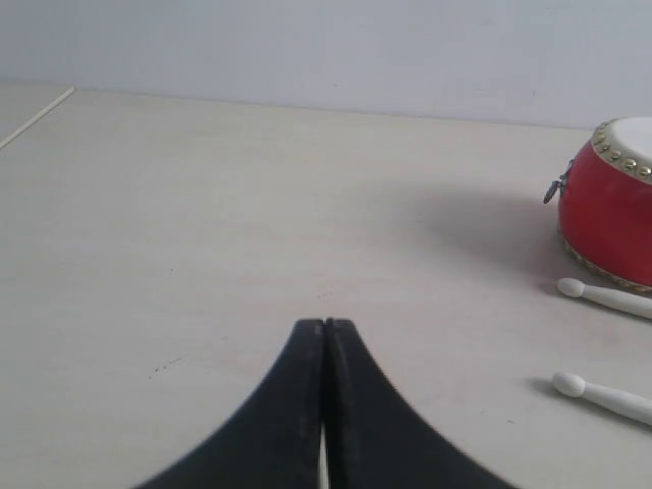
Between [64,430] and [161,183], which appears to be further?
[161,183]

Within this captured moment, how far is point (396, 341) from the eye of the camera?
354 millimetres

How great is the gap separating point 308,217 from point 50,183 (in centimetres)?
25.8

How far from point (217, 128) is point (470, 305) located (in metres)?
0.381

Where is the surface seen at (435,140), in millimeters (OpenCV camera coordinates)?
(139, -101, 627)

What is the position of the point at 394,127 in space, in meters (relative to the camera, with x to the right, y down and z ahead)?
(0.091, -0.121, 0.649)

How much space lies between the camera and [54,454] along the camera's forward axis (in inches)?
10.87

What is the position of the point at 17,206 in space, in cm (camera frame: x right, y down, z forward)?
(-28.1, -1.4, 46.4)

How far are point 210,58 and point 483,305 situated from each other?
47.3 centimetres

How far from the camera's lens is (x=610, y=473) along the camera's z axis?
0.284m

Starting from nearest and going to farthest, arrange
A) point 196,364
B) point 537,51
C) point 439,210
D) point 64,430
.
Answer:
point 64,430 → point 196,364 → point 439,210 → point 537,51

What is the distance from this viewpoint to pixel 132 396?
1.010ft

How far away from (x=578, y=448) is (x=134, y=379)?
27.1 centimetres

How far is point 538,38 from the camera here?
2.023ft

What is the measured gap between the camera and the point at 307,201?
49.6 centimetres

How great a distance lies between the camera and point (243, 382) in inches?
12.58

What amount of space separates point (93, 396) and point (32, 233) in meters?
0.193

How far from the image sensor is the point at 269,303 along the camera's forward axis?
1.242ft

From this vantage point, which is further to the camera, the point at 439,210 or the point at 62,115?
the point at 62,115

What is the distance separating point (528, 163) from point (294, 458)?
583 millimetres

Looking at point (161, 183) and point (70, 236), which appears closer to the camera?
point (70, 236)

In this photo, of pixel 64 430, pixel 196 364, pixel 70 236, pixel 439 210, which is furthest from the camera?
pixel 439 210

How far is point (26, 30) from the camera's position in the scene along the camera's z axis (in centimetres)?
65.4
